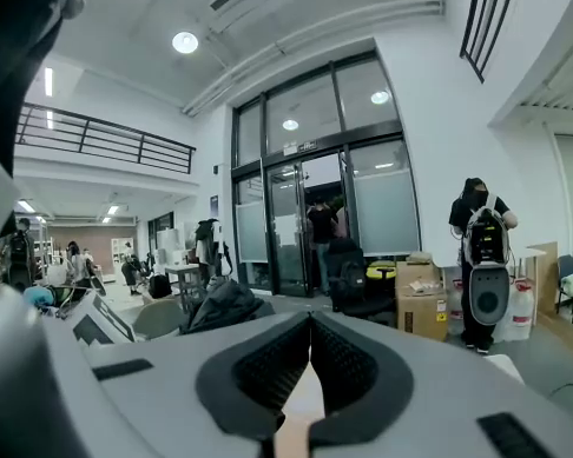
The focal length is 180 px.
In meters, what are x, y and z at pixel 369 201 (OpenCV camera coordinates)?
(1.184, -0.393, 2.347)

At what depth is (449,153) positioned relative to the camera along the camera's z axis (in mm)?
1517

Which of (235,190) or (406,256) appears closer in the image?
(406,256)

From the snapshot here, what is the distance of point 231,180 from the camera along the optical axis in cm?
373.3

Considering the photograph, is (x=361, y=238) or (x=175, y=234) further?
(x=175, y=234)

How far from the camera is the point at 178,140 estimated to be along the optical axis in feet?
12.679

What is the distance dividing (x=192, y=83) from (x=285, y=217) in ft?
14.571

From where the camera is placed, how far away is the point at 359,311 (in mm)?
1339

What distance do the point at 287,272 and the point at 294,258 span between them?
1.012 ft

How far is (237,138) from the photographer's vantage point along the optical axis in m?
3.785

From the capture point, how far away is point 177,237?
4.100 metres

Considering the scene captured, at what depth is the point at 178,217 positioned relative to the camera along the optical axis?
4.578m

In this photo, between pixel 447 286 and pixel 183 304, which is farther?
pixel 183 304

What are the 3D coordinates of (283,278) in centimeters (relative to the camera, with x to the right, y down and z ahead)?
(-6.4, 89.1, 315.9)

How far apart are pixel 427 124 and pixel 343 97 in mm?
1498

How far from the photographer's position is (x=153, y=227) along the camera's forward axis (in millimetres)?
6232

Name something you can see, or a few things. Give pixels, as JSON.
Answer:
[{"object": "person", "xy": [460, 214]}]

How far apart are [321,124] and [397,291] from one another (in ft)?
9.084
